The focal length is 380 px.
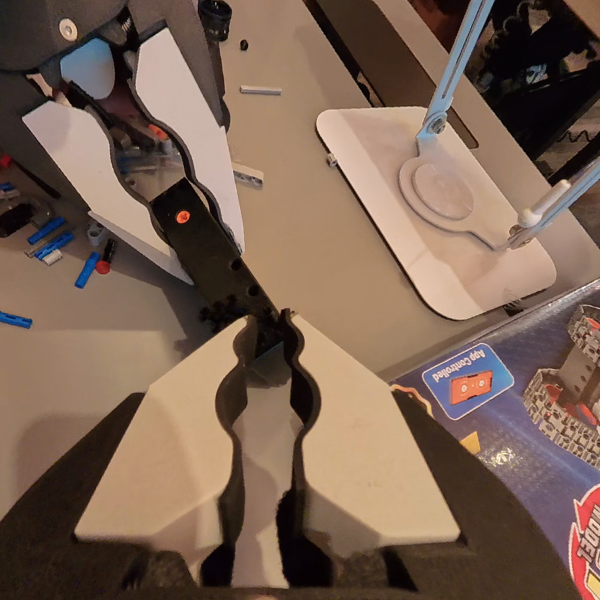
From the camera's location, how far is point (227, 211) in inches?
8.11

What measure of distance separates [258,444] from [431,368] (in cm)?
9.9

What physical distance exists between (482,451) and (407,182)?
25.1cm

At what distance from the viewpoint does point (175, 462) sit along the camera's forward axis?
2.75 inches

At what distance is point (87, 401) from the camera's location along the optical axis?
0.18m

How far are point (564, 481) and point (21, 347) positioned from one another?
0.28 meters

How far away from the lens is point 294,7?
1.550 feet

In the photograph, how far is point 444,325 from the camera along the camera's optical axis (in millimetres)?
300

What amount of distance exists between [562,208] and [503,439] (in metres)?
0.21

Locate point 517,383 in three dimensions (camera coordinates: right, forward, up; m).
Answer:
(0.114, 0.208, -0.047)

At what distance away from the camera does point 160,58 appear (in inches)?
6.73

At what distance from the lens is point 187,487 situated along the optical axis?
65 mm

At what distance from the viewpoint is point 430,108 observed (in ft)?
1.27

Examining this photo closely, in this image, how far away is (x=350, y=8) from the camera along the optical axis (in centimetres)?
51.7

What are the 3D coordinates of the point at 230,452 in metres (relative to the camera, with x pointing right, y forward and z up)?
(-0.014, 0.073, -0.031)

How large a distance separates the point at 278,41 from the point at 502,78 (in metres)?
2.19

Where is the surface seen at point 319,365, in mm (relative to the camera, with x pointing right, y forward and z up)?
(5, 104, -19)
